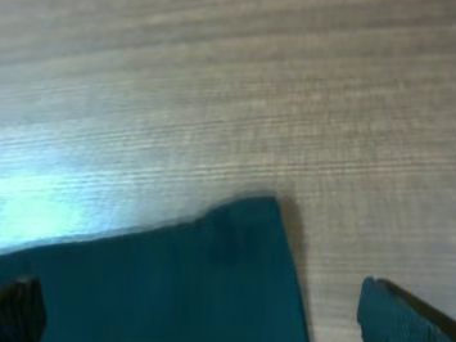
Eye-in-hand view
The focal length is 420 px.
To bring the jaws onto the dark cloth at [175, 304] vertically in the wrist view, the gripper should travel 7.2 cm down.
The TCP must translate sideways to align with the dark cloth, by 1.2 cm to the left.
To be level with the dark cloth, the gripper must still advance 6.9 cm.
